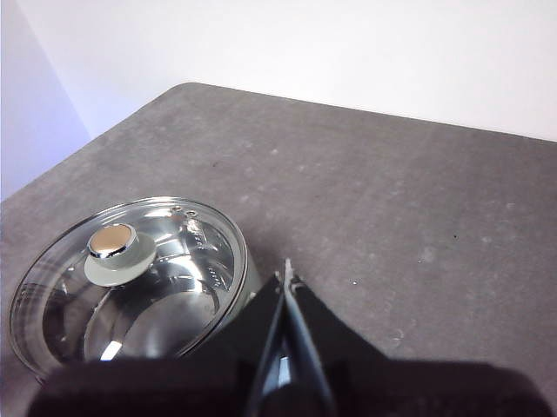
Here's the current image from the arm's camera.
**distance from camera to the surface at (105, 238) in metres? Round it.**
It's roughly 0.38 metres from the lens.

**What is the true 3D distance from the surface at (318, 119) to the surface at (518, 285) in metres? Round it.**
My estimate is 0.51 metres.

**how far the surface at (216, 99) from the surface at (105, 238)
I need it in metres. Round it.**
0.68 metres

**I need to know which of the surface at (266, 124) and the table at (391, 190) is farther from the camera.**
The surface at (266, 124).

**Please determine how far apart the table at (391, 190) and the surface at (266, 124) are. I need it in metres. Round it.**
My estimate is 0.34 metres.

**I'd like to know the distance between the surface at (442, 101) and the surface at (11, 96). I need it in metres. Round it.**
Somewhere around 1.31 metres.

**How far off is the surface at (318, 119) from whoever took this picture in metres? Round it.**
Approximately 0.85 metres.

**The surface at (518, 285) — depth in metres? Round it.**
The depth is 0.50 metres.

